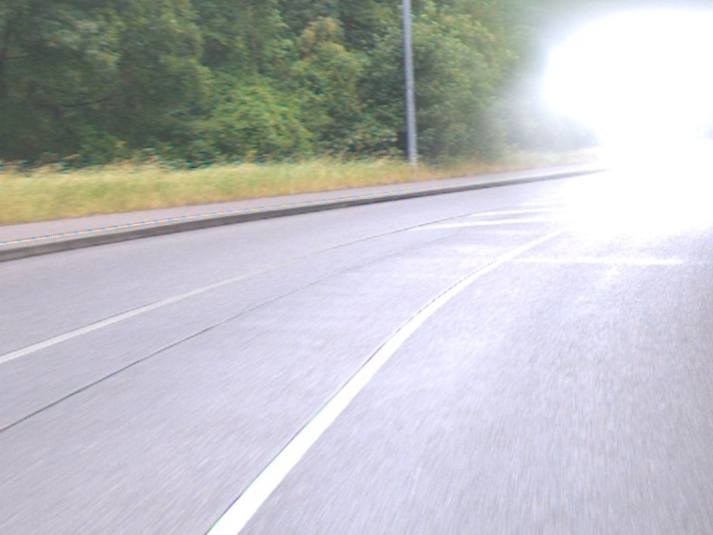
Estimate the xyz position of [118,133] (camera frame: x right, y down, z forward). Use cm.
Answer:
(-648, -353, 4181)

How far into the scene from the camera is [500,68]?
65.2 metres

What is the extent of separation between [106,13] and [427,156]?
17.6 meters

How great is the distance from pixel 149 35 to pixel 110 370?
100 ft

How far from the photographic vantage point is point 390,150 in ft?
162

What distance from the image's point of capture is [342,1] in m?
51.7

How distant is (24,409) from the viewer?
8.85 meters

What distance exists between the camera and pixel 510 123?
6592 cm

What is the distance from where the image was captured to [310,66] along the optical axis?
4795 centimetres

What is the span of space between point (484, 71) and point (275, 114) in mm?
17881

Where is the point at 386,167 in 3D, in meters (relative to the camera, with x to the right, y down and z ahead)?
(0.93, -2.92, 46.35)

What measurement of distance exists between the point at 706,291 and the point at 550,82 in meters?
53.6

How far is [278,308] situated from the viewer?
1383cm

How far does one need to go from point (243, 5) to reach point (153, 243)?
113 ft

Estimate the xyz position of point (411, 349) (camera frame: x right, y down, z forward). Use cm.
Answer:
(41, 58, 1126)

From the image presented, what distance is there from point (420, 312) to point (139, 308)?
2.54 m

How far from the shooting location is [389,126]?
49784 millimetres

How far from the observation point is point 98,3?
134 ft
